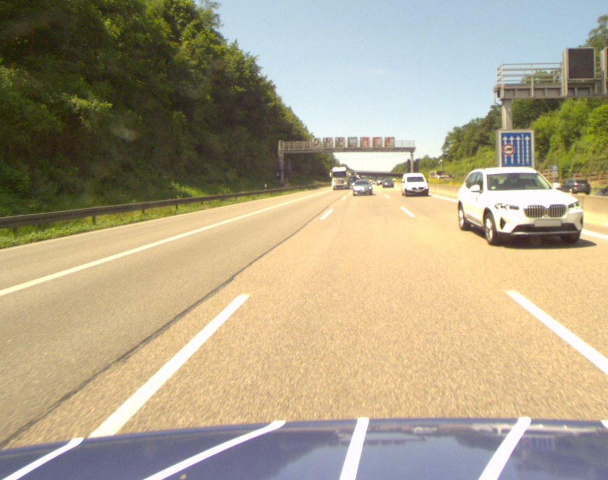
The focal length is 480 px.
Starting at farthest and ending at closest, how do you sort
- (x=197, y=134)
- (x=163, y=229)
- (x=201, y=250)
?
(x=197, y=134)
(x=163, y=229)
(x=201, y=250)

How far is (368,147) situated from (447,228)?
189 feet

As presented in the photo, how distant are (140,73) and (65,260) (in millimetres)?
41945

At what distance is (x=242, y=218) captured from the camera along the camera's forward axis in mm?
21243

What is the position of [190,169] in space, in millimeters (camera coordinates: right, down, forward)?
(-10184, -6600, 44838)

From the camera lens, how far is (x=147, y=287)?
27.0 ft

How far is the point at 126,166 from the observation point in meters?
36.2

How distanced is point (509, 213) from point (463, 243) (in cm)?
126

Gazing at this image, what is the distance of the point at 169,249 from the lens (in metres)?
12.7

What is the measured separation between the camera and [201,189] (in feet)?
132

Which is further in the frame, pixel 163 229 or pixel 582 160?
pixel 582 160

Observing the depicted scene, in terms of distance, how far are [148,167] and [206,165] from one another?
9756mm

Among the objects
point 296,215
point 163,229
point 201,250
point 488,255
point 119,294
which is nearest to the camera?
point 119,294

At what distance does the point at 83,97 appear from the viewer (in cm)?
2828

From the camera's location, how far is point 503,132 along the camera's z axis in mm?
21709

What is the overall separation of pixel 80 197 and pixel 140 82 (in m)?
22.9

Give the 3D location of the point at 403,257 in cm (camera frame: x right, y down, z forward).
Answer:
(206, 33, 964)

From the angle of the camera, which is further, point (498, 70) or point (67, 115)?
point (67, 115)

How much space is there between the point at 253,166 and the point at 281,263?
201 ft

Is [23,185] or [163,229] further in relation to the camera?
[23,185]

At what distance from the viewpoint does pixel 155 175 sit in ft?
117

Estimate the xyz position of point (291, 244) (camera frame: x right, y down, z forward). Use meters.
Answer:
(-0.27, 0.07, 12.43)

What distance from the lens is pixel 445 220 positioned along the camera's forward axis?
1628 cm
